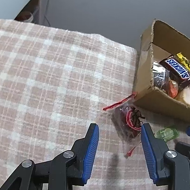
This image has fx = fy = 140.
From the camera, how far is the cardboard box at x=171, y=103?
approx. 17.4 cm

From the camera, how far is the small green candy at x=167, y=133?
approx. 21.3 cm

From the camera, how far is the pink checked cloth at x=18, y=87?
approx. 18.4 cm

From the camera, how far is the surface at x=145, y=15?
approx. 58.7 cm

